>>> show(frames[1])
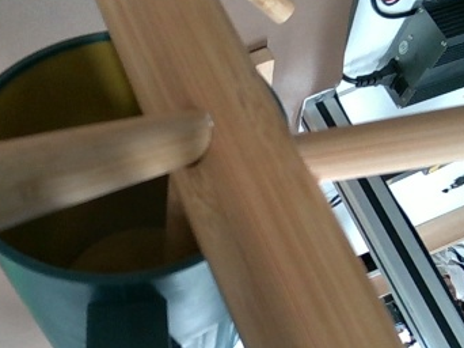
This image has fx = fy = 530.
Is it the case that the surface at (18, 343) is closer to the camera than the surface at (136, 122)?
no
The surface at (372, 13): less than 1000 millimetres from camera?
yes
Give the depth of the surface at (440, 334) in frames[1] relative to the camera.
529 millimetres
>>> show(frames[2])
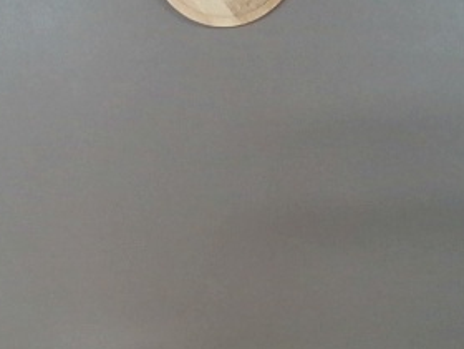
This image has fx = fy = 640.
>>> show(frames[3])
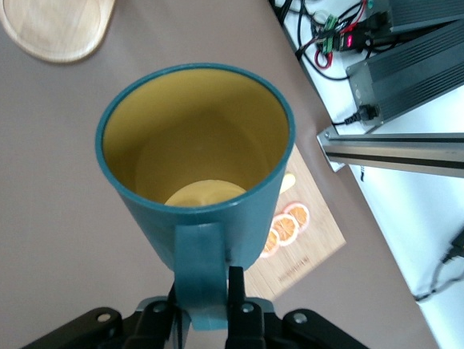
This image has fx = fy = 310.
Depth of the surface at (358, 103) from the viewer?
600 millimetres
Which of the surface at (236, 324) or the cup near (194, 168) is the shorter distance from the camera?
the surface at (236, 324)
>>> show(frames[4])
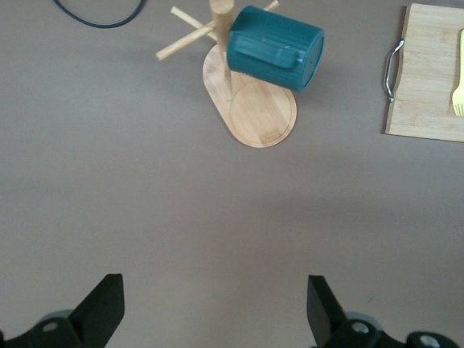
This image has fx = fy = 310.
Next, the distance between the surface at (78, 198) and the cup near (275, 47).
505 millimetres
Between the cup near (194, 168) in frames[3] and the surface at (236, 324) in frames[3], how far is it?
115 millimetres
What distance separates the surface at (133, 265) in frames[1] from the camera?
187 millimetres
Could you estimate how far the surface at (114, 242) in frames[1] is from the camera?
192 millimetres
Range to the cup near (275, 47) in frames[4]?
345 millimetres
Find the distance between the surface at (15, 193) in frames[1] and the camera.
62 millimetres
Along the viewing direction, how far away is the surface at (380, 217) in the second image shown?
652 millimetres
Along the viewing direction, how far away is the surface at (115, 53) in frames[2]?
601 millimetres
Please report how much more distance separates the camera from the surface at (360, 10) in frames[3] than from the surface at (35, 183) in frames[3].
129 millimetres
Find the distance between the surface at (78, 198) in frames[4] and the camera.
640 millimetres
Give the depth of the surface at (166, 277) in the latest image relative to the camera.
666 millimetres
